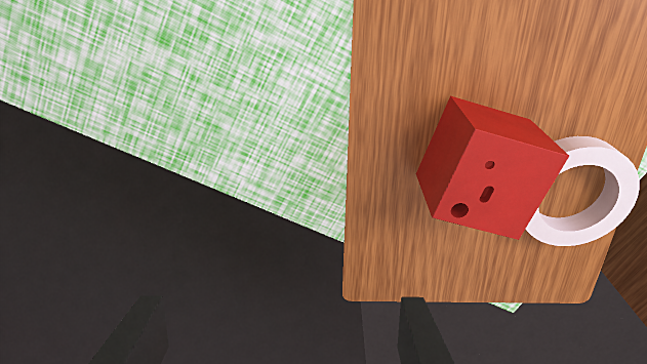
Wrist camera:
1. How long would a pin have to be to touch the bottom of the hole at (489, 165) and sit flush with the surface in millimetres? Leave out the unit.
4
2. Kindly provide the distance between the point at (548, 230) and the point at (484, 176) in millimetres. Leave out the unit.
142
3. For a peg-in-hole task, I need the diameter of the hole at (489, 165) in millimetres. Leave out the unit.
8
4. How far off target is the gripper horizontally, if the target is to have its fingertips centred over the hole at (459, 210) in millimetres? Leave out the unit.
168
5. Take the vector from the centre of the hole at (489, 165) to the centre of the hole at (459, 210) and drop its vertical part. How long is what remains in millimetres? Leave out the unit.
47
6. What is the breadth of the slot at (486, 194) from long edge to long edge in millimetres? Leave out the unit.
8
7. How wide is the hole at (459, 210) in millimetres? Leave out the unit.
15
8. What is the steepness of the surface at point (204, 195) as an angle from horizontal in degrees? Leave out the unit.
90
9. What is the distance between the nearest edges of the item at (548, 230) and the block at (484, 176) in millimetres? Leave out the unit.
14
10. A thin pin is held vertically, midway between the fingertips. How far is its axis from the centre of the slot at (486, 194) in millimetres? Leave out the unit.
174
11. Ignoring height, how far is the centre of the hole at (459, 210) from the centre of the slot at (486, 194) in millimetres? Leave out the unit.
26
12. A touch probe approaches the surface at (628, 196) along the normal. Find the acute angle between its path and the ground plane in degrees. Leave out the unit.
90
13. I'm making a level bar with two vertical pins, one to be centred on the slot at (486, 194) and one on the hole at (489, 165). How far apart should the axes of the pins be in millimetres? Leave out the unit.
27
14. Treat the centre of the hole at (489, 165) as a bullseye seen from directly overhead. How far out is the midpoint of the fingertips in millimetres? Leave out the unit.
158
